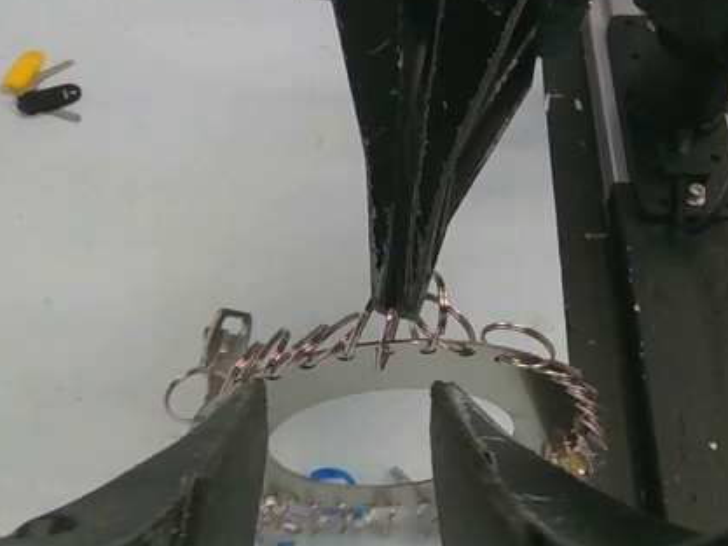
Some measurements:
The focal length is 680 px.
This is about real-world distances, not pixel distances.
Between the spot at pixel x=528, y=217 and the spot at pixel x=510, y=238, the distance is 22 mm.
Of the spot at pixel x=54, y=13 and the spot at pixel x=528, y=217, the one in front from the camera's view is the spot at pixel x=528, y=217.
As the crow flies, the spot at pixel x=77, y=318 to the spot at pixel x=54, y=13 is 322 mm.
